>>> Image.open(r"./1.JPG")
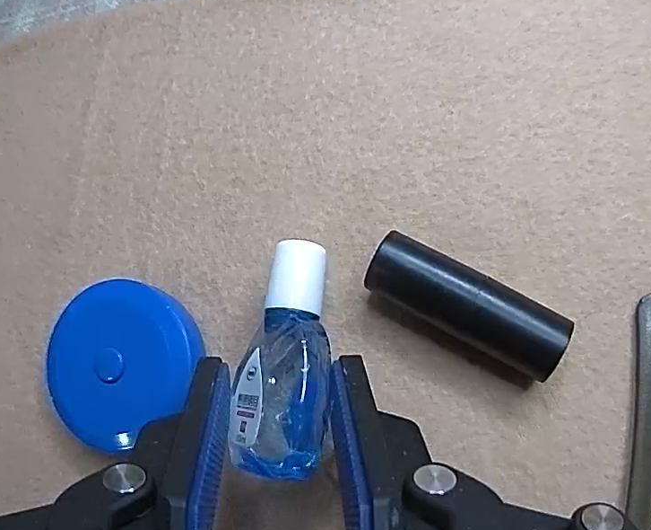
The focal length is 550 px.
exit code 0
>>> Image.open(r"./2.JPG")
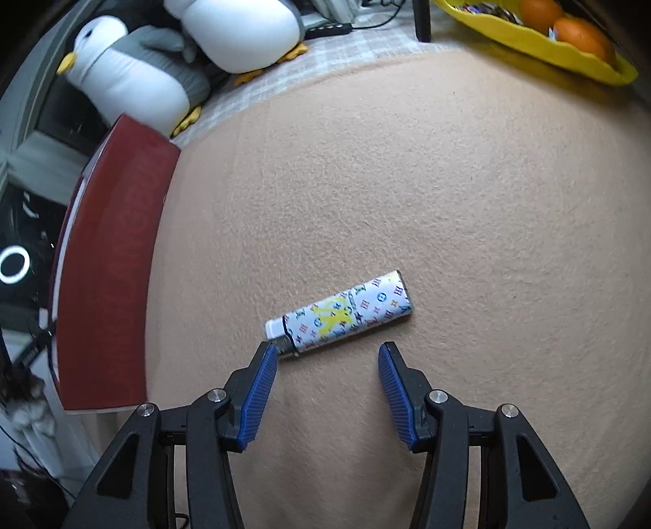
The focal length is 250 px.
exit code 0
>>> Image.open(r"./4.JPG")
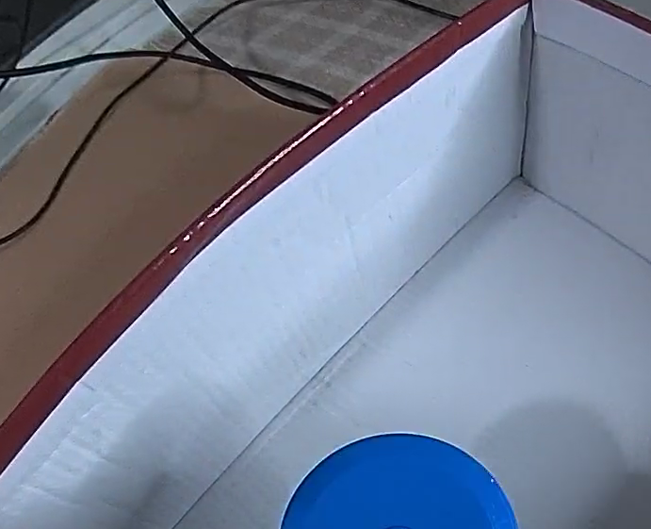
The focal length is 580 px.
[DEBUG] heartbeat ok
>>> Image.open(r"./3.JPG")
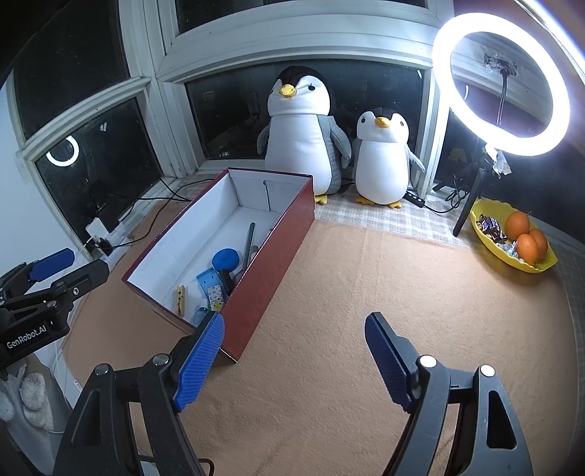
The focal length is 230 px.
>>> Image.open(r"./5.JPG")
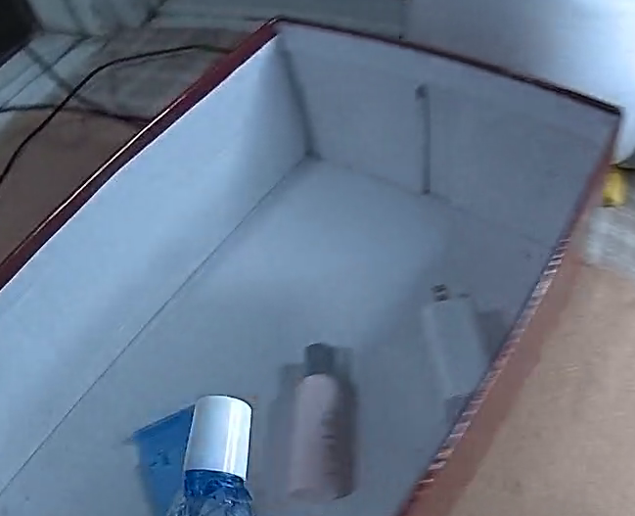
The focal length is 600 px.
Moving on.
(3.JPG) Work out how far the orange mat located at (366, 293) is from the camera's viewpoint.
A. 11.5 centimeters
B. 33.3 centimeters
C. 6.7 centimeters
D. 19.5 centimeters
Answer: B. 33.3 centimeters
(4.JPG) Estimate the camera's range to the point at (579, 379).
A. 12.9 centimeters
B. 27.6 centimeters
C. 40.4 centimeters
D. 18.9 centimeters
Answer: D. 18.9 centimeters
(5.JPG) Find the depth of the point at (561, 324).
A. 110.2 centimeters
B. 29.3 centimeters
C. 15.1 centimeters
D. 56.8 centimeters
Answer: B. 29.3 centimeters
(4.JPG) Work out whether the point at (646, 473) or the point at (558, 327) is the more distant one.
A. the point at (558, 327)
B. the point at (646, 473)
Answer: A. the point at (558, 327)
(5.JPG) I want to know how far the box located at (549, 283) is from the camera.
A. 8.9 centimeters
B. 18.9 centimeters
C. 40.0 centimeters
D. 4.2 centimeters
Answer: B. 18.9 centimeters
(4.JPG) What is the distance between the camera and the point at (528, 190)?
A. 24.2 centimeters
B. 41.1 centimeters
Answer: A. 24.2 centimeters
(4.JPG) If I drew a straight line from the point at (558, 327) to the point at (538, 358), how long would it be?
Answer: 1.6 centimeters.
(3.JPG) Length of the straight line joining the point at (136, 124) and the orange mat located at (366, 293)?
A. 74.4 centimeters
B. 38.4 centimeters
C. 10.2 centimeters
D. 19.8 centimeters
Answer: A. 74.4 centimeters
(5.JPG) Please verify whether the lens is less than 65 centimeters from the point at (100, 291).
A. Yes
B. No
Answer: A. Yes
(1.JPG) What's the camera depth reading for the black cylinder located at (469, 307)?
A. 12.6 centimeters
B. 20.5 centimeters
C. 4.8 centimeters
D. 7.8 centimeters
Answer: A. 12.6 centimeters
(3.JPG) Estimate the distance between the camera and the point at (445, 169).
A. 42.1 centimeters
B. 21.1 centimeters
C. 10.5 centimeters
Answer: A. 42.1 centimeters
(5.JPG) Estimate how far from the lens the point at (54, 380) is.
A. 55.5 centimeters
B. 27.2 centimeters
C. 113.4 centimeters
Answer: B. 27.2 centimeters
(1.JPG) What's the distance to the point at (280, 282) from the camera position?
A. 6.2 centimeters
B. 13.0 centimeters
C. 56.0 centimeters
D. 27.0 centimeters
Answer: B. 13.0 centimeters
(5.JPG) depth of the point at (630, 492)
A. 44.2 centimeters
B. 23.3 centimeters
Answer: B. 23.3 centimeters
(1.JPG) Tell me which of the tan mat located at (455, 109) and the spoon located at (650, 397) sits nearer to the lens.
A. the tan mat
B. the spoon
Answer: B. the spoon
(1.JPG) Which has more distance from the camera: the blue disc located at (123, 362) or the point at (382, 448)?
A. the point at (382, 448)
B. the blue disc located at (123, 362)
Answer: B. the blue disc located at (123, 362)
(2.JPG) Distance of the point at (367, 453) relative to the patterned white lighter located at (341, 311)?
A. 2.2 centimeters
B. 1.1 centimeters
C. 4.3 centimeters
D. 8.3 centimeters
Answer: D. 8.3 centimeters
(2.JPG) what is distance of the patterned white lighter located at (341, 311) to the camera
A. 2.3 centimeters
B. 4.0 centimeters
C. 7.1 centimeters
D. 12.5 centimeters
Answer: D. 12.5 centimeters
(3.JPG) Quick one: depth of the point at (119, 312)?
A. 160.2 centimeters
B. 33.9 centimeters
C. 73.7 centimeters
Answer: B. 33.9 centimeters
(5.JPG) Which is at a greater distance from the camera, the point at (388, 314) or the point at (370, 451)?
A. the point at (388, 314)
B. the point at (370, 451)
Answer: A. the point at (388, 314)
